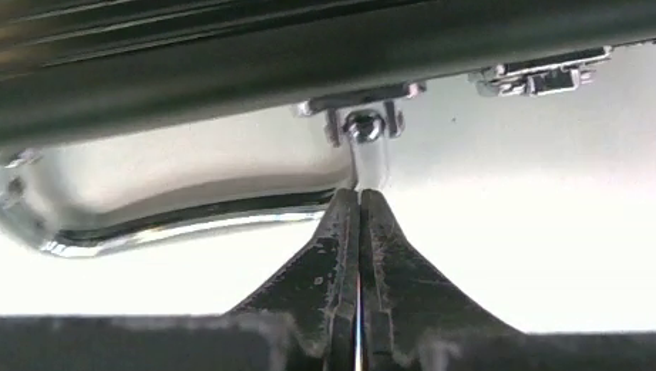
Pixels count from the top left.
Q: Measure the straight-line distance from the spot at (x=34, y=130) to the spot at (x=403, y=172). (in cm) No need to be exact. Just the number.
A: 10
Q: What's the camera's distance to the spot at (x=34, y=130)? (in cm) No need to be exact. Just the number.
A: 13
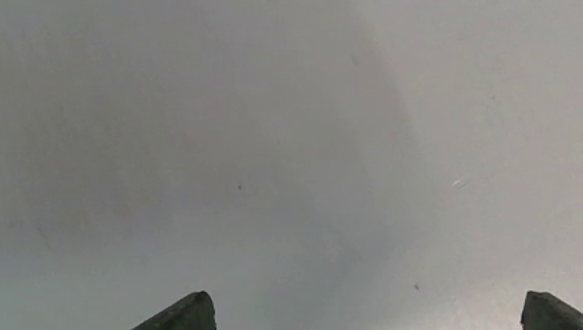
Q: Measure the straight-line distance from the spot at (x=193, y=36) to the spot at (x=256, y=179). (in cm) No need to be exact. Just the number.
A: 4
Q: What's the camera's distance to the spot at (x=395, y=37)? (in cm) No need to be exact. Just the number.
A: 19
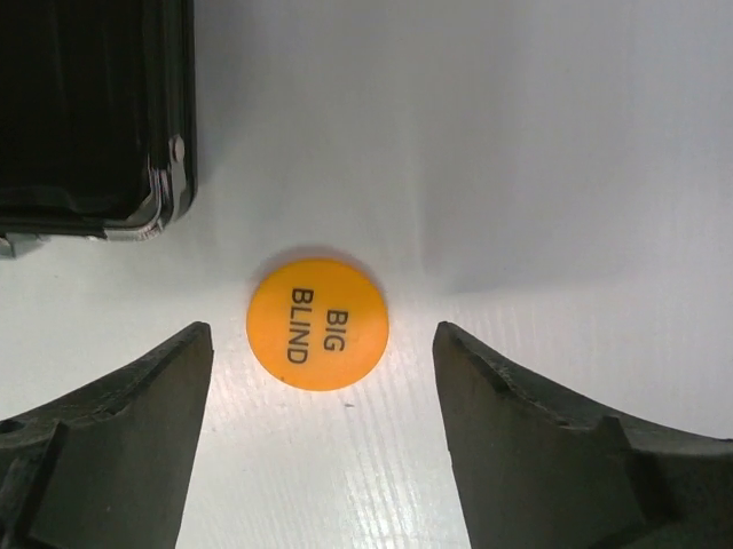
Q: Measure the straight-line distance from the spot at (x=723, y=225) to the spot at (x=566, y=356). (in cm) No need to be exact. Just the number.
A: 6
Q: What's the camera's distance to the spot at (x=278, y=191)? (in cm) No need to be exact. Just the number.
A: 16
